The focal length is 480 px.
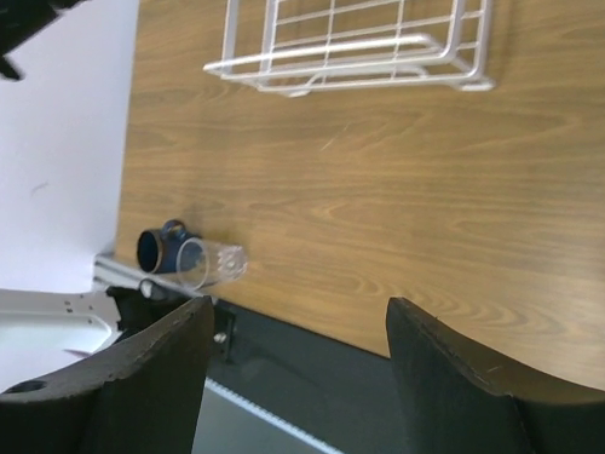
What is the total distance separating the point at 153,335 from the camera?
103 millimetres

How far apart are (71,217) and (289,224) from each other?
1.584 ft

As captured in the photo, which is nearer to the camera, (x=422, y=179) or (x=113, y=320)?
(x=422, y=179)

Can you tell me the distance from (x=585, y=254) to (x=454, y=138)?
15.3 centimetres

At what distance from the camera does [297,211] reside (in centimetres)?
57.6

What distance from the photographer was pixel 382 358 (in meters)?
0.490

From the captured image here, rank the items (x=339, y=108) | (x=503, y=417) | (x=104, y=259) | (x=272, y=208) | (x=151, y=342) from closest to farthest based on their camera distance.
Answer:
(x=503, y=417)
(x=151, y=342)
(x=339, y=108)
(x=272, y=208)
(x=104, y=259)

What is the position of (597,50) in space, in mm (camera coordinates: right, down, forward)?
(235, -141, 373)

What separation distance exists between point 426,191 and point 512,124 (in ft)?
0.324

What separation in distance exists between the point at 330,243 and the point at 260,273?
0.119 metres

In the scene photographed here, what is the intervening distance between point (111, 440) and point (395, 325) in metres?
0.085

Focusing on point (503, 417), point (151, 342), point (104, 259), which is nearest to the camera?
point (503, 417)

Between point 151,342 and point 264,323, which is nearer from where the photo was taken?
point 151,342

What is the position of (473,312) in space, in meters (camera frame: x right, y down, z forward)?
(0.158, 0.080, 0.432)

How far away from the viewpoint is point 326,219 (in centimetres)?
54.6

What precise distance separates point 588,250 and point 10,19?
16.64 inches

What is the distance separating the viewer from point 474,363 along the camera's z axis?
0.283 feet

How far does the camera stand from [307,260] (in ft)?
1.845

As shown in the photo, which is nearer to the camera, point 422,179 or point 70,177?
point 422,179

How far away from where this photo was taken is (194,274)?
1.971ft

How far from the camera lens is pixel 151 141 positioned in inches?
31.08

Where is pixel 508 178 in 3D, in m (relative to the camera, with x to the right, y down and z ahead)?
(0.183, -0.042, 0.415)

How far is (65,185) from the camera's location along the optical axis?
835 millimetres
